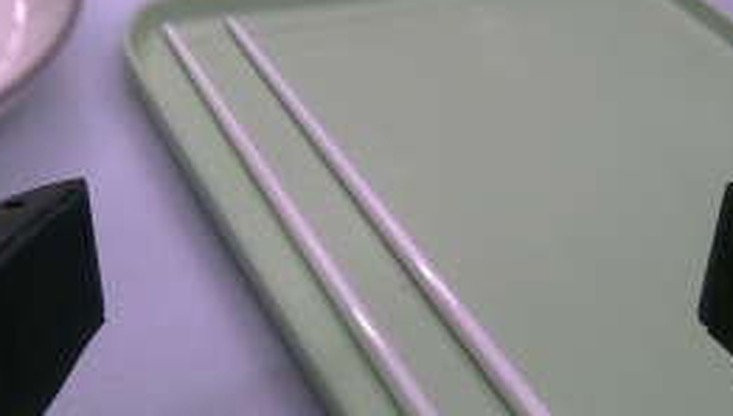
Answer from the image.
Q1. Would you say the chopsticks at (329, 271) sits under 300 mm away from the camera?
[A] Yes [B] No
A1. [A] Yes

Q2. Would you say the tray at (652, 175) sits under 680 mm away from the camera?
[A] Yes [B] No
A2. [A] Yes

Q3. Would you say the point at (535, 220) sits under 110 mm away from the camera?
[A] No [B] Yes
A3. [A] No

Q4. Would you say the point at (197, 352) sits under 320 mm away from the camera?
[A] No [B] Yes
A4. [B] Yes

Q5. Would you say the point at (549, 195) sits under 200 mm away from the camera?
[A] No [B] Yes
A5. [A] No

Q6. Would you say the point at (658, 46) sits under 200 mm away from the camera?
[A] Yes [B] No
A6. [B] No

